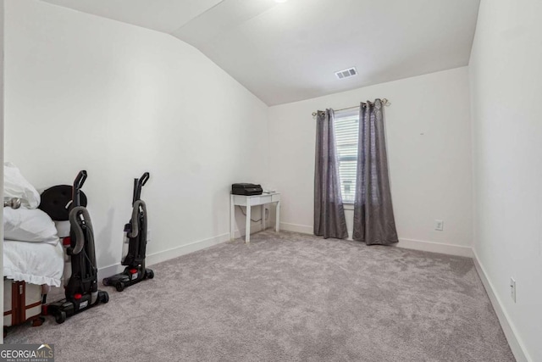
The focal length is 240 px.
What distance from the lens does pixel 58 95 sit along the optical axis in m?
2.03

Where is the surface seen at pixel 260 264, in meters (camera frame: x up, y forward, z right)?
(-0.91, 2.63, -0.11)

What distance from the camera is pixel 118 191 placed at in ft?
7.88

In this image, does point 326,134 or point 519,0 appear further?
point 326,134

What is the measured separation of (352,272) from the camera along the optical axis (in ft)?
7.93

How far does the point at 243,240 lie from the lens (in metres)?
3.66

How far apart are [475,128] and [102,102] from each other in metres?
3.73

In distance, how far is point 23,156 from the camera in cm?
187

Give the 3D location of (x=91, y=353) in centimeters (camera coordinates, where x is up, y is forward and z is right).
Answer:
(-92, 130, -96)

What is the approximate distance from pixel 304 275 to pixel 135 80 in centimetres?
264

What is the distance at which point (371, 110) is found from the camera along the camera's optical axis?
11.1 feet

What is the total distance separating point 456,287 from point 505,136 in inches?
51.0

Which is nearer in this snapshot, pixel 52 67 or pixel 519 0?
pixel 519 0

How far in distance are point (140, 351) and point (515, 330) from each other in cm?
202

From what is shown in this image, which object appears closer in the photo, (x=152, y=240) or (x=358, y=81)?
(x=152, y=240)

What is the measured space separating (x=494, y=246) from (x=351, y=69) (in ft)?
8.01

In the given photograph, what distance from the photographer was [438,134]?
3.01m

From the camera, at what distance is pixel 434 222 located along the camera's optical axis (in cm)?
305

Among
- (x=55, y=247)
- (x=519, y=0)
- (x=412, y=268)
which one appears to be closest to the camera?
(x=519, y=0)

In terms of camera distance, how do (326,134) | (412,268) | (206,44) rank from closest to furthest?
(412,268) → (206,44) → (326,134)

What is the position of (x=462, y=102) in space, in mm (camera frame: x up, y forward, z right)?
(927, 2863, 2258)

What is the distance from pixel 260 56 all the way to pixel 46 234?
2861mm

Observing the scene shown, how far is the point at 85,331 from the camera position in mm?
1502
